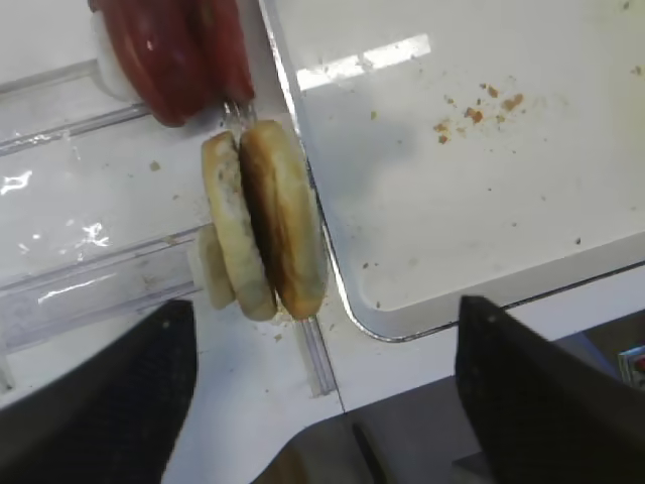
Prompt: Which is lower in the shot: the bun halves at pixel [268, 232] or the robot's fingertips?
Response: the robot's fingertips

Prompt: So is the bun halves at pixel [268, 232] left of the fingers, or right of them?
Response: left

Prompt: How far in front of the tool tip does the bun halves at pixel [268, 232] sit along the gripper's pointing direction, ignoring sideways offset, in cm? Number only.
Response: 9.0

